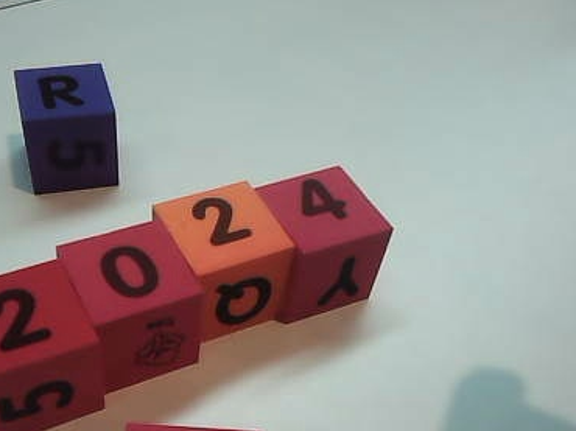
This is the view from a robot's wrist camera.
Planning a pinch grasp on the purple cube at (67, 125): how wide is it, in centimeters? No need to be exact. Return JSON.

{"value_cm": 5}

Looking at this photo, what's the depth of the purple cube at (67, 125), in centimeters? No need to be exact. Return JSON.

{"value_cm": 38}

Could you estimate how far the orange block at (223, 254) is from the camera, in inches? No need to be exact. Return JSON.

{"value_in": 12}

